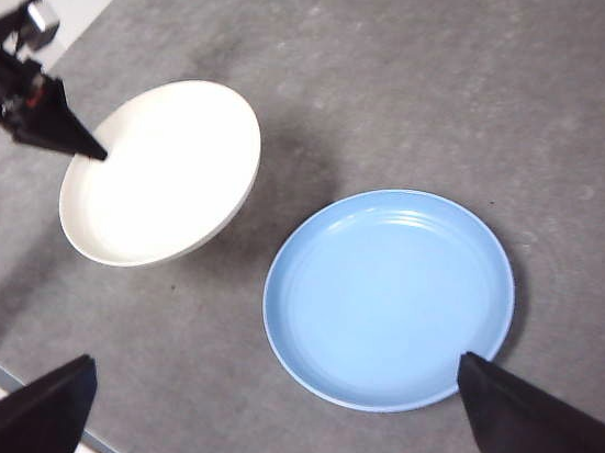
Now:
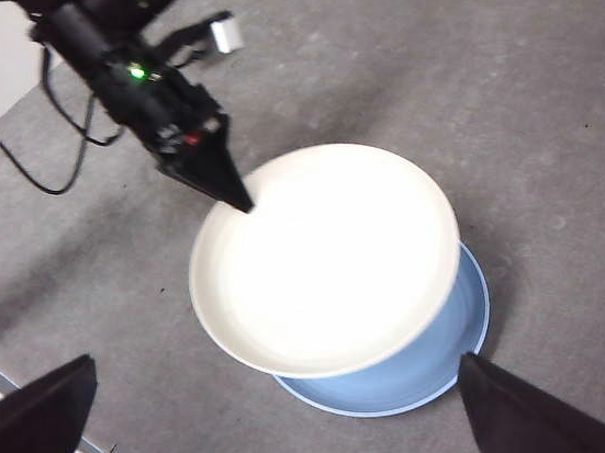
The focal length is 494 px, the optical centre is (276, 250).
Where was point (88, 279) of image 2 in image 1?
[98, 279]
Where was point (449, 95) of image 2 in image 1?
[461, 62]
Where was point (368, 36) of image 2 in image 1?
[372, 5]
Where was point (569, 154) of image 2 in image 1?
[594, 116]
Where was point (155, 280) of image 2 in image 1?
[165, 277]
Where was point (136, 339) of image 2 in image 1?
[149, 339]
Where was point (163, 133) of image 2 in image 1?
moved
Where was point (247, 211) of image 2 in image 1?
moved
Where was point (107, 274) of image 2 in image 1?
[116, 274]
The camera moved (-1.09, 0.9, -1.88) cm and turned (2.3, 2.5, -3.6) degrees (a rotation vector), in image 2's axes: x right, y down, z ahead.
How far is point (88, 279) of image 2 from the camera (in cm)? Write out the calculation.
Match in image 1: (98, 279)
Lens distortion: small
Without the rotation = (98, 279) rotated by (-2.3, -2.5, 3.6) degrees = (71, 287)
Parallax in x = 71 - 88 = -17 px
Pixels from centre = 71 - 276 = -205 px
Depth = (focal length * move right - pixels from centre * move ahead) / parallax = (494 * (-1.09) - (-205) * (-1.88)) / (-17) = (-538.46 - 385.4) / (-17) = -923.86 / (-17) = 54.3 cm
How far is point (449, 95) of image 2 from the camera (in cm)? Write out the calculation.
Match in image 1: (461, 62)
Lens distortion: small
Without the rotation = (461, 62) rotated by (-2.3, -2.5, 3.6) degrees = (445, 98)
Parallax in x = 445 - 449 = -4 px, too small to triangulate
Estimated depth ~ 56.6 cm
